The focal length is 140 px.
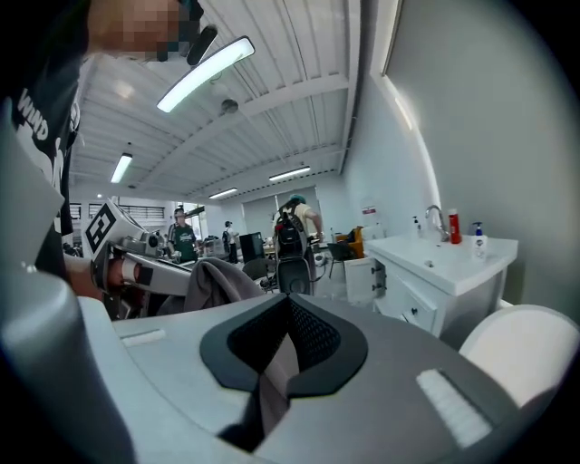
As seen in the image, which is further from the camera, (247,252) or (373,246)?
(247,252)

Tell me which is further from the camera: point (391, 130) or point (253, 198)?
point (253, 198)

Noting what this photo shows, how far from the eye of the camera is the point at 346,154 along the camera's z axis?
3441 millimetres

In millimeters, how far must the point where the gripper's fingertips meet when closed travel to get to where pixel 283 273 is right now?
1214

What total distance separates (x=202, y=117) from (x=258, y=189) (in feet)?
9.242

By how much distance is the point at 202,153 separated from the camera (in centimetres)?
241.1

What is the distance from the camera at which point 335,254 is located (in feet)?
7.338

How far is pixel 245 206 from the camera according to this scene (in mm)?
4397

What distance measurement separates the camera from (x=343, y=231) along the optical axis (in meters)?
4.229

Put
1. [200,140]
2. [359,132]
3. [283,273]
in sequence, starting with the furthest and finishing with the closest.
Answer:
1. [359,132]
2. [200,140]
3. [283,273]

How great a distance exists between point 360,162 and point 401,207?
5.284ft

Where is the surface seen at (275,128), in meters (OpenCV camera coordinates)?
(-0.293, -1.848, 2.217)

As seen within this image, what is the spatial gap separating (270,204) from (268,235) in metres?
1.007

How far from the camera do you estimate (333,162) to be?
3.935 metres

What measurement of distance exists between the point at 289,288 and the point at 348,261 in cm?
61.5

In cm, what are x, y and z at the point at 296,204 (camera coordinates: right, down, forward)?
(6.3, -23.9, 140.9)

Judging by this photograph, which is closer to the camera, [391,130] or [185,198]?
[391,130]

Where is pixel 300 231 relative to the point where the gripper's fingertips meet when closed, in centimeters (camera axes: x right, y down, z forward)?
(9.6, -1.3, 114.2)

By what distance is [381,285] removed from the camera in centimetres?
110.7

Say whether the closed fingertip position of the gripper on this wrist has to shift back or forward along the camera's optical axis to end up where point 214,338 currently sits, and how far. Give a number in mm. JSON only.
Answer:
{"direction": "back", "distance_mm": 61}

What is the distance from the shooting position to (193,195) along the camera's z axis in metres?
3.872

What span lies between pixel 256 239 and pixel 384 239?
261.3 cm

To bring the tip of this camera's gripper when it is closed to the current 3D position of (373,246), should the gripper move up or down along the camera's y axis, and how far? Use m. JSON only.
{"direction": "down", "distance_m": 0.109}

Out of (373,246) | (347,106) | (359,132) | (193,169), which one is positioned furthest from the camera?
(193,169)

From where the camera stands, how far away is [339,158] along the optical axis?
3679mm

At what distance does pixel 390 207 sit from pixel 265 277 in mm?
1974

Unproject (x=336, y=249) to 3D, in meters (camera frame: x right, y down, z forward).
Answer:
(0.759, 0.372, 2.179)
